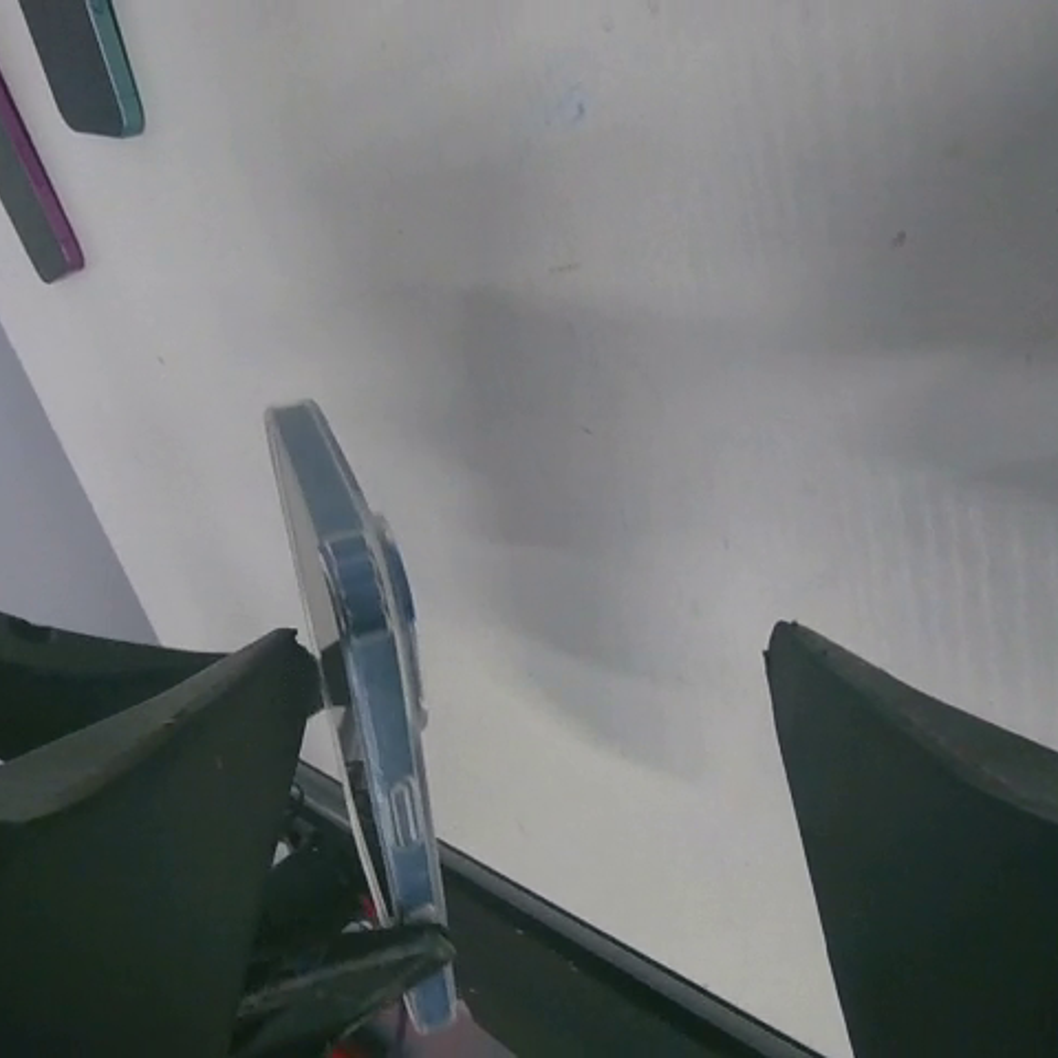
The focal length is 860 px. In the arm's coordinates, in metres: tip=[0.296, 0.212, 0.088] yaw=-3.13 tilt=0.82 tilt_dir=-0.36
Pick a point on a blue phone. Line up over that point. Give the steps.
Blue phone: pixel (76, 34)
Where the gripper would land: (786, 477)
Offset right in the picture ≈ -0.309 m
Offset up in the picture ≈ 0.074 m
Picture right, in the arm's axes = (cos(yaw), sin(yaw)) = (cos(-3.13), sin(-3.13)) = (-1.000, -0.012)
Picture up, in the arm's axes = (-sin(yaw), cos(yaw)) = (0.012, -1.000)
Move = offset right × picture right + offset up × picture up = -0.309 × (-1.000, -0.012) + 0.074 × (0.012, -1.000) = (0.310, -0.070) m
Goal = tip + move = (0.296, 0.212) + (0.310, -0.070) = (0.606, 0.142) m
Distance to move = √(0.310² + (-0.070)²) = 0.318 m
Lined up before the move (within 0.02 m)? 0.318 ≥ 0.02, so no
